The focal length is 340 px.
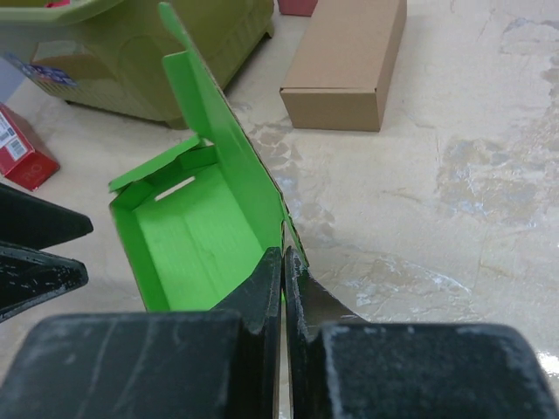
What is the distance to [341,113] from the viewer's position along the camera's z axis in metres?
0.326

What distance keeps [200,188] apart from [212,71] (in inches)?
6.98

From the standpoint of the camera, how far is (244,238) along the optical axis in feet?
0.807

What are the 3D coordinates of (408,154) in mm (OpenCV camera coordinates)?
(111, -55, 312)

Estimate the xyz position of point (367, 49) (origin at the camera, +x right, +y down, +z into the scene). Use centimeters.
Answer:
(7.6, -15.5, 32.0)

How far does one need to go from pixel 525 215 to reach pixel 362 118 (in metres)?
0.157

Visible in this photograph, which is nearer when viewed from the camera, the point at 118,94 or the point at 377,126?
the point at 377,126

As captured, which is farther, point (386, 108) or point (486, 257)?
point (386, 108)

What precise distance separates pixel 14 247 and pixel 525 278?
308mm

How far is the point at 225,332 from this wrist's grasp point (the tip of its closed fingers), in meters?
0.115

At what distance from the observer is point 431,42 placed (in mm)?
374

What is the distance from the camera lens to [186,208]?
26.0 centimetres

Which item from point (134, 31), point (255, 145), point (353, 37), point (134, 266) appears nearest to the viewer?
point (134, 266)

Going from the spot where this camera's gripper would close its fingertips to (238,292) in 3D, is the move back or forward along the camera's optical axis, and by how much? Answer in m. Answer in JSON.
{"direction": "back", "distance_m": 0.055}

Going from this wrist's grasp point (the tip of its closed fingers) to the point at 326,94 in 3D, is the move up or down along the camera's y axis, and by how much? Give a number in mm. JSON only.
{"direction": "up", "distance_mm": 126}

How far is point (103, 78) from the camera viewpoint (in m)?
0.365

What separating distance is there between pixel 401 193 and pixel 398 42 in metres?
0.183

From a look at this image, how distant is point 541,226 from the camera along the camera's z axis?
9.84 inches

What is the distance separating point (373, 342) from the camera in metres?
0.032

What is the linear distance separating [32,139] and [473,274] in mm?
543

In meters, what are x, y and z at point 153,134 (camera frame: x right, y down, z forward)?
(-0.168, -0.101, 0.432)

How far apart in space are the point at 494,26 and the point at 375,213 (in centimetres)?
25.5

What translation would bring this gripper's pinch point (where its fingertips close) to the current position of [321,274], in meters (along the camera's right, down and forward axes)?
(0.030, 0.031, 0.131)

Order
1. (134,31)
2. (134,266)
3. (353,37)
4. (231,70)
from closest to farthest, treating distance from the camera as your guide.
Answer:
(134,266) < (134,31) < (353,37) < (231,70)

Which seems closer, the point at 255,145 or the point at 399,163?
the point at 399,163

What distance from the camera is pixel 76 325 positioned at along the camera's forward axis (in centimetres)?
3.3

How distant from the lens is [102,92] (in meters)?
0.403
